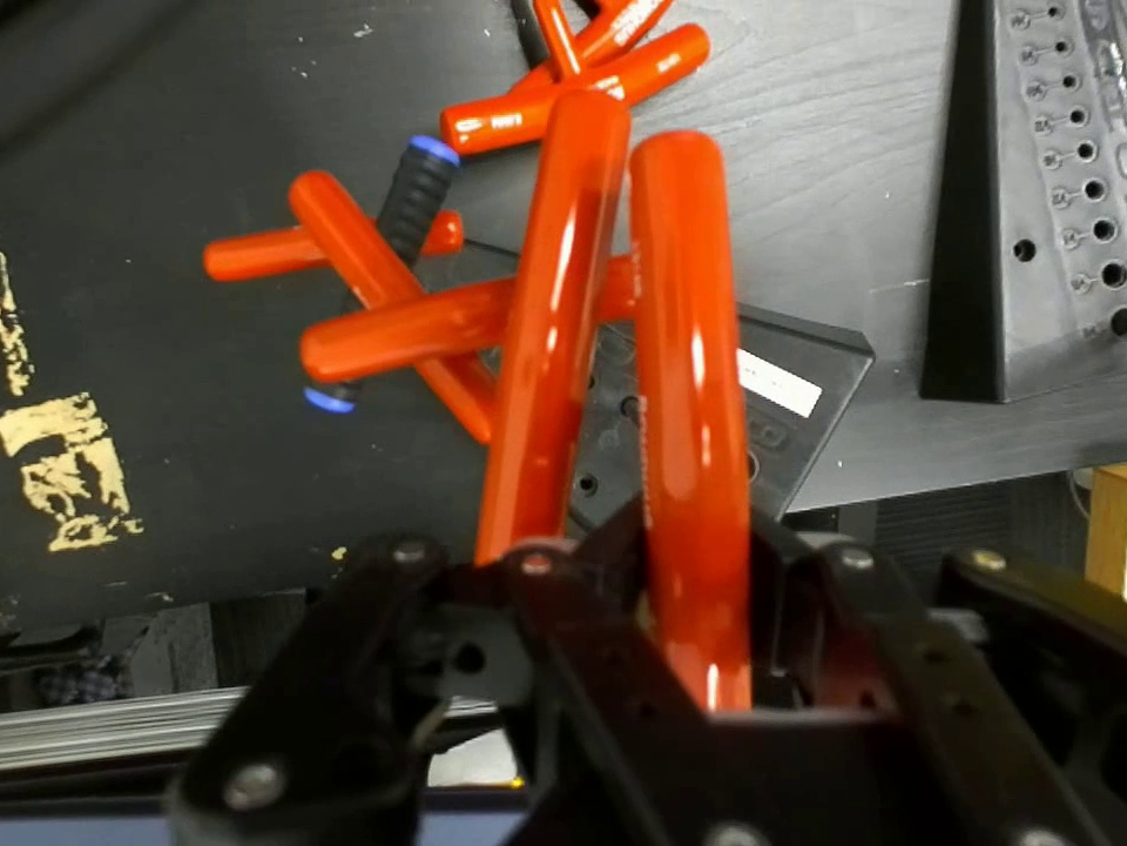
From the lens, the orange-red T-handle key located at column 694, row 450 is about 5.4 inches away.
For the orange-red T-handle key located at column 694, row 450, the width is 0.7 inches.
